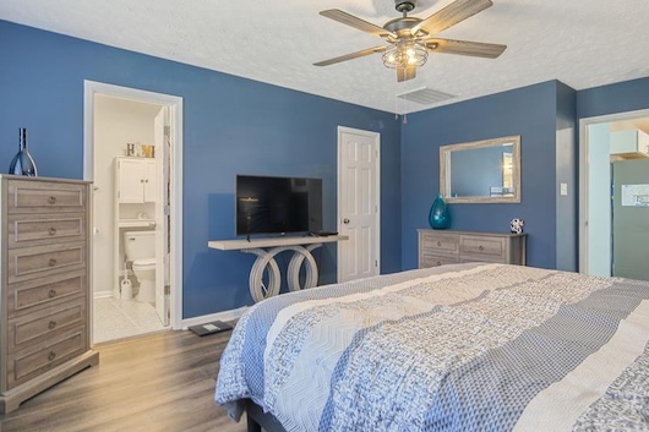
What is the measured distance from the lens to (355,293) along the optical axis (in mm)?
1831

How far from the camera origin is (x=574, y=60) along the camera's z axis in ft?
10.9

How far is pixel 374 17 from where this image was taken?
263 centimetres

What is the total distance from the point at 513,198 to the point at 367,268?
205cm

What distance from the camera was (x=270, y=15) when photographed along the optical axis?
105 inches

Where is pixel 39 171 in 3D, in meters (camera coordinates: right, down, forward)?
(-2.12, -0.33, 3.03)

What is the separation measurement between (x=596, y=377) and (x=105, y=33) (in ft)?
12.0

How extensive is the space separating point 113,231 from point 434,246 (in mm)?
4057

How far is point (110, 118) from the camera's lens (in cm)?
507

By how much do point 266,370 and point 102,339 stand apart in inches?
101

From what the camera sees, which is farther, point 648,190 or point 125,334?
point 648,190

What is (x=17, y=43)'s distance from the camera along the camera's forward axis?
2.95 m

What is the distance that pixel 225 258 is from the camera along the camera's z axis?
396cm

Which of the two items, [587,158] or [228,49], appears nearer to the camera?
[228,49]

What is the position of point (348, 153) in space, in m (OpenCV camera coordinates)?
(0.32, -0.81, 4.98)

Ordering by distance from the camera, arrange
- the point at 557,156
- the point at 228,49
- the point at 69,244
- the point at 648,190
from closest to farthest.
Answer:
1. the point at 69,244
2. the point at 228,49
3. the point at 557,156
4. the point at 648,190

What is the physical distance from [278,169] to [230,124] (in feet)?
2.30

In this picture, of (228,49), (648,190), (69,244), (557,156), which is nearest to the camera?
(69,244)

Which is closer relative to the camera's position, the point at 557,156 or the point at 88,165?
the point at 88,165

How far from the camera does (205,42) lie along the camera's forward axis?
3.16 metres

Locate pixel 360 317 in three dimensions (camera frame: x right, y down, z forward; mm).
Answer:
(138, 378, 1425)

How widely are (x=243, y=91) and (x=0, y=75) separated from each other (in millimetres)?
1877

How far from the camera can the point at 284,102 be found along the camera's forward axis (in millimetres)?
4351
